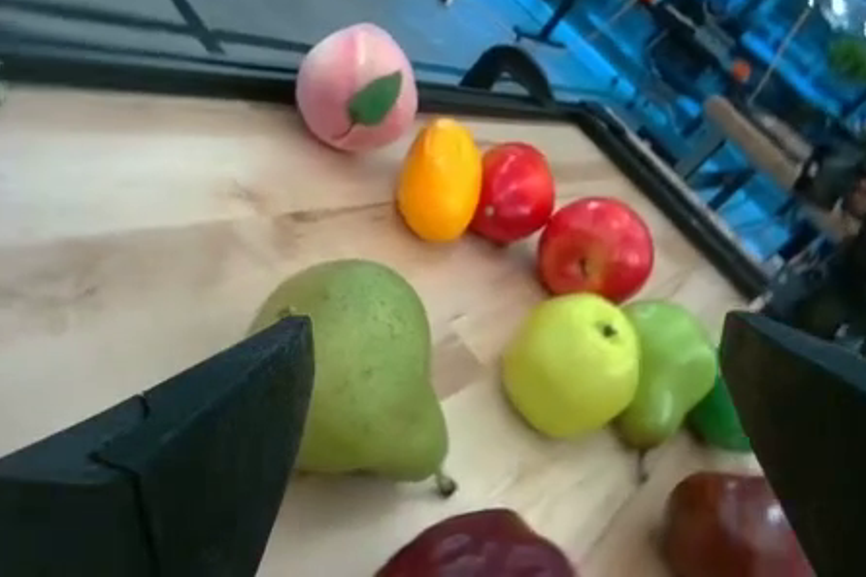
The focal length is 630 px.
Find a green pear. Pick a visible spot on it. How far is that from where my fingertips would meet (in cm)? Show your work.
Where the fingertips would meet: at (519, 343), depth ≈ 11.0 cm
Green pear: at (373, 432), depth ≈ 21.5 cm
Ahead = object depth − fingertip depth = 21.5 − 11.0 = 10.5 cm
Right of the fingertips ≈ -4.0 cm
Down from the fingertips ≈ 4.9 cm
Total distance = √(ahead² + right² + down²) = √(10.5² + (-4.0)² + 4.9²) = 12.3 cm
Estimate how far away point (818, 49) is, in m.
4.04
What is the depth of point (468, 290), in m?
0.40
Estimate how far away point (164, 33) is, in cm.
203.8
